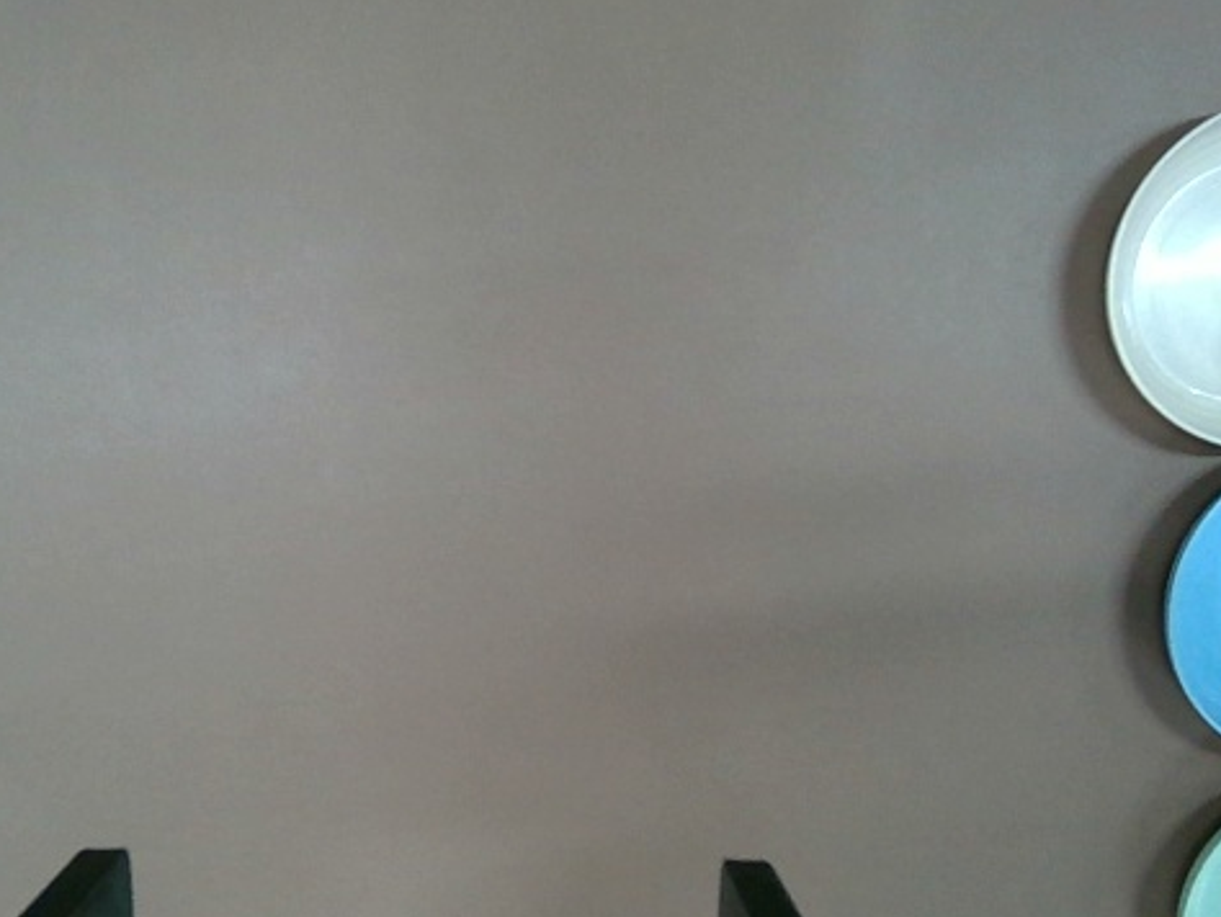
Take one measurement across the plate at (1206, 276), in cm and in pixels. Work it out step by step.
True size ≈ 18.2 cm
Edge pixels: (1206, 122), (1206, 439)
Apparent size = 439 − 122 = 317 px
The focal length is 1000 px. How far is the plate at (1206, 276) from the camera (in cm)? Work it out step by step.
Depth = focal length × true size ÷ apparent size = 1000 × 18.2 ÷ 317 = 57.4 cm
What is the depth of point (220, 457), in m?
0.611
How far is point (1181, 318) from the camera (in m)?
0.584
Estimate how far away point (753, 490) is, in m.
0.611
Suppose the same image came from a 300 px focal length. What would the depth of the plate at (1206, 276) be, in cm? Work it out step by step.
Depth = focal length × true size ÷ apparent size = 300 × 18.2 ÷ 317 = 17.2 cm
